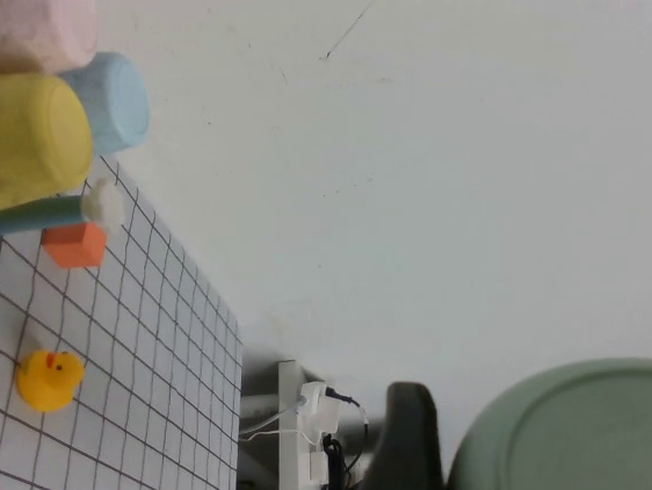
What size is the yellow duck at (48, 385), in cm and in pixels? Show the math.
Physical span: about 5.2 cm
Endpoints: (45, 413), (52, 352)
Span in pixels = sqrt((52 - 45)^2 + (413 - 352)^2) = 61 px
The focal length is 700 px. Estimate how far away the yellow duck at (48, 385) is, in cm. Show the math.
Distance from the camera = focal length * physical span / span in pixels = 700 * 5.2 / 61 = 59.7 cm
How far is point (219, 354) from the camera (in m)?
1.061
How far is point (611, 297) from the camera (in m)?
1.074
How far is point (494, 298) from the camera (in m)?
1.065
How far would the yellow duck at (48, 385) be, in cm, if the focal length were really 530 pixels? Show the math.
Distance from the camera = focal length * physical span / span in pixels = 530 * 5.2 / 61 = 45.2 cm
